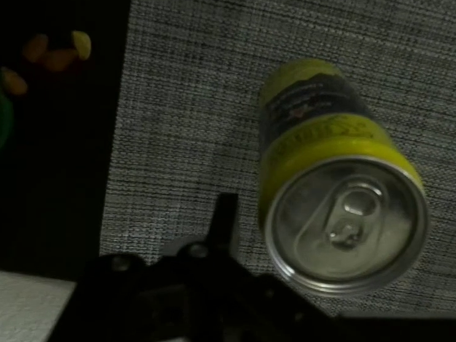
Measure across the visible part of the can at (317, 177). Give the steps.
True size ≈ 5.4 cm
Opposite edges: (259, 177), (420, 177)
Size in the image = 420 - 259 = 161 px
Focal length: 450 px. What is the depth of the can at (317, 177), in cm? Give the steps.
Distance = focal length · true size / size in the image = 450 · 5.4 / 161 = 15.1 cm
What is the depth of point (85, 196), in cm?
30.0
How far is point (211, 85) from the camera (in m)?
0.270
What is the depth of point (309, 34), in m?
0.258
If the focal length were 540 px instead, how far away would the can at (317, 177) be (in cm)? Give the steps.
Distance = focal length · true size / size in the image = 540 · 5.4 / 161 = 18.1 cm
